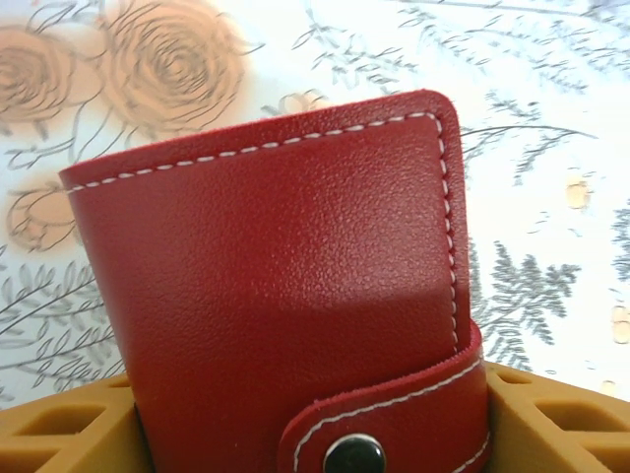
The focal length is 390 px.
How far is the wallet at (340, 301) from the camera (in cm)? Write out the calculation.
True span ~ 5.6 cm
Edge pixels: (119, 344), (468, 277)
Apparent span = sqrt((468 - 119)**2 + (344 - 277)**2) = 355 px
Depth = focal length * true span / apparent span = 390 * 5.6 / 355 = 6.2 cm
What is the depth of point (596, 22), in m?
0.153
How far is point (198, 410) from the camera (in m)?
0.060
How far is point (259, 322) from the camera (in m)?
0.058
